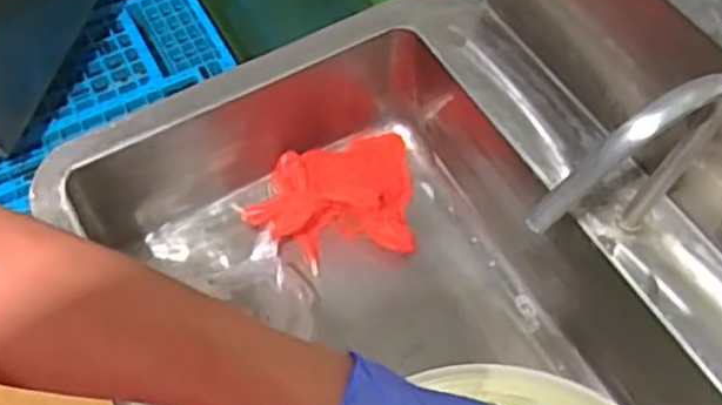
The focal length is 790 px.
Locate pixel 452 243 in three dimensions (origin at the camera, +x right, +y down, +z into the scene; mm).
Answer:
(112, 51, 968)

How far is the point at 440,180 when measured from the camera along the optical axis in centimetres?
101.3

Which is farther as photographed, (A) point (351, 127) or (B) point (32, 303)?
(A) point (351, 127)

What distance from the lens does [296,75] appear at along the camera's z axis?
2.960 ft

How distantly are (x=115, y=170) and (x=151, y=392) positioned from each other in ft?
1.713

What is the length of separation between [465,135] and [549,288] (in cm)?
22.9

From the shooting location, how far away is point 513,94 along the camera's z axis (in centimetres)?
85.8

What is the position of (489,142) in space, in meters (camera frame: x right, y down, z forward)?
(0.166, -0.078, 1.024)

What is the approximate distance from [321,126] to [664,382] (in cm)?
50.0

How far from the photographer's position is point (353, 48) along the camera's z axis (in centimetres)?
89.6

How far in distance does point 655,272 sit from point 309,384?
0.494 meters

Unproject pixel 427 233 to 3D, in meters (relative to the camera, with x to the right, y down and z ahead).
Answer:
(0.082, 0.038, 0.974)

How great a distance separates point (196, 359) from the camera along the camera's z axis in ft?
1.161

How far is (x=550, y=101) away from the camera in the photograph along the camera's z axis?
0.855 meters

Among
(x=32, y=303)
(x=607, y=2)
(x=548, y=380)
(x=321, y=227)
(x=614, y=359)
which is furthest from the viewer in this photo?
(x=321, y=227)

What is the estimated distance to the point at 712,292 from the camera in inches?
29.33

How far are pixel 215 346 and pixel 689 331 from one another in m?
0.499

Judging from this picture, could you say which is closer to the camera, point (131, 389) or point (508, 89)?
point (131, 389)

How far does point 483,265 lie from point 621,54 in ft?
1.053

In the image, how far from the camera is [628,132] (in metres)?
0.538

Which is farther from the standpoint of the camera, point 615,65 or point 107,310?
point 615,65

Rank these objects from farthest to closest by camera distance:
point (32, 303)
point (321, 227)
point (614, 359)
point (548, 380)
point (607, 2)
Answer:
point (321, 227) → point (614, 359) → point (607, 2) → point (548, 380) → point (32, 303)

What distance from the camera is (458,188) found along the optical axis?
1.011m
